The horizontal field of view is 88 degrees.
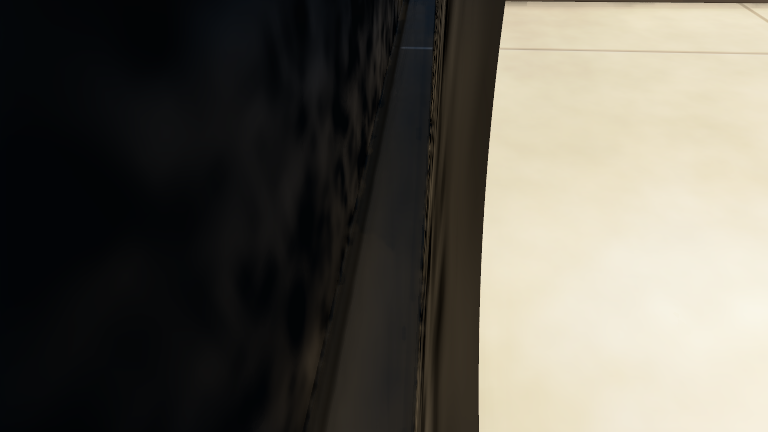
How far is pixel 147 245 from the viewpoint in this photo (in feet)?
0.274

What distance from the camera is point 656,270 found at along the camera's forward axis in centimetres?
28.4

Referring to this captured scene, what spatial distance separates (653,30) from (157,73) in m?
0.716

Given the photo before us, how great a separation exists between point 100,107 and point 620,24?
73.0 centimetres

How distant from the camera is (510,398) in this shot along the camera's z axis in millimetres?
224

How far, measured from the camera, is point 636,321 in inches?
10.07

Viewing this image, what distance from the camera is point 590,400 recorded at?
0.730 ft

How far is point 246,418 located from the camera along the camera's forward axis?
0.139 m

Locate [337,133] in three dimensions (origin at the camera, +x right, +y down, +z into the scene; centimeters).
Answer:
(-3.0, -5.3, 25.5)

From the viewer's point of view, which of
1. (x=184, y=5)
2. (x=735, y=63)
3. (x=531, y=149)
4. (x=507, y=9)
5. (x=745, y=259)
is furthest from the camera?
(x=507, y=9)

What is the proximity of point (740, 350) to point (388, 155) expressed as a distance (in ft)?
0.964

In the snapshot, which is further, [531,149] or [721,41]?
[721,41]

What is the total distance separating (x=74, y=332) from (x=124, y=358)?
1.5cm

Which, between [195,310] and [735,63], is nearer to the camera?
[195,310]

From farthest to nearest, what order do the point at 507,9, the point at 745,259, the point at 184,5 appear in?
1. the point at 507,9
2. the point at 745,259
3. the point at 184,5

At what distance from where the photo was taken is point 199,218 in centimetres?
10.2

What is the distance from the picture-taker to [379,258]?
298 mm

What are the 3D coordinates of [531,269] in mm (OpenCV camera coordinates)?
(107, 39, 287)

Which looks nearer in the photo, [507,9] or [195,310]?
[195,310]

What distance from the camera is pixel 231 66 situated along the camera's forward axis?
114mm

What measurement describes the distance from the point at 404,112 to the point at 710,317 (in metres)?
0.321

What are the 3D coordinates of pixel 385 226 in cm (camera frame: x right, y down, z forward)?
(0.1, 0.8, 32.1)

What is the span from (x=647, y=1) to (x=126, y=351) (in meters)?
0.863
